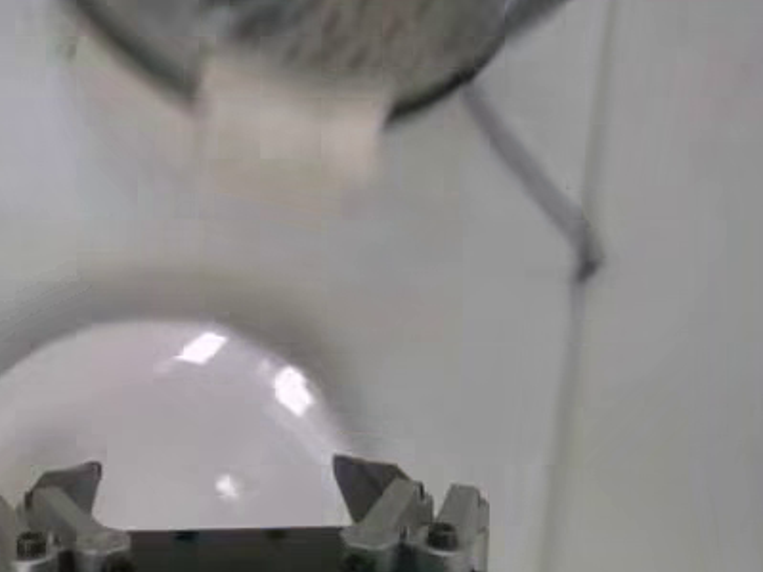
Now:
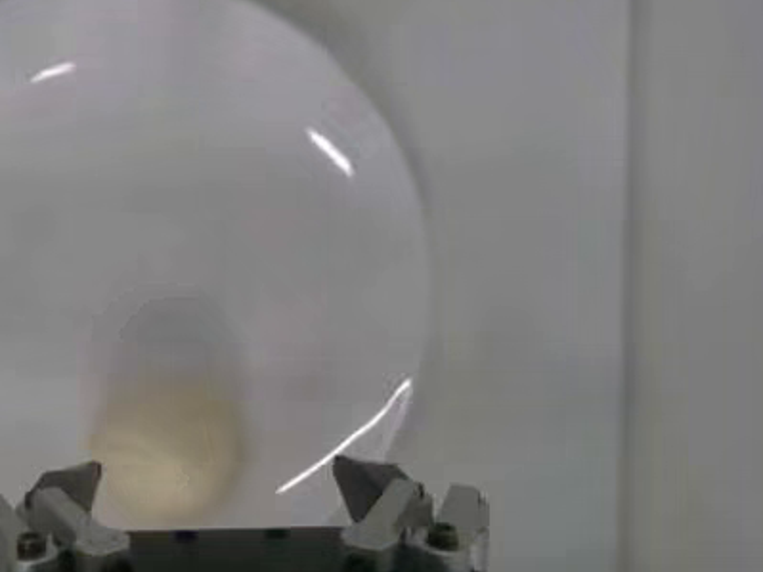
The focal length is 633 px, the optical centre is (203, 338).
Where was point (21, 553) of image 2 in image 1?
on the gripper
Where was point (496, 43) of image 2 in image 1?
[457, 374]
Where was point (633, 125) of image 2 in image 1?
[564, 448]
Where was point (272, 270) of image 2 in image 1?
hidden
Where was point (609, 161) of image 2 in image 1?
[539, 476]
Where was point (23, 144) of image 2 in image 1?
[78, 427]
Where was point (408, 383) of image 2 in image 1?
out of view
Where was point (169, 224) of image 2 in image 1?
[177, 496]
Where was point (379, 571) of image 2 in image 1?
on the gripper
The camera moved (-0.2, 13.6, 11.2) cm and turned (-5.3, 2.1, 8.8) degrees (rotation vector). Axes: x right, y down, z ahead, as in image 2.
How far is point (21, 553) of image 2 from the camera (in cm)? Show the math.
Match in image 1: it moves with the camera, so can't triangulate
Depth ≈ 14.6 cm
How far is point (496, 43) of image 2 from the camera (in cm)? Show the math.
Match in image 1: (457, 374)
Lens distortion: small
Corrected for the turn = (457, 374) rotated by (5.3, -2.1, -8.8) degrees = (429, 278)
Shift in y = 278 - 43 = 235 px
Pixels from centre = 278 - 338 = -60 px
Depth = (focal length * move down - pixels from centre * move ahead) / shift = (633 * 13.6 - (-60) * 11.2) / 235 = (8608.8 - (-672)) / 235 = 9280.8 / 235 = 39.5 cm
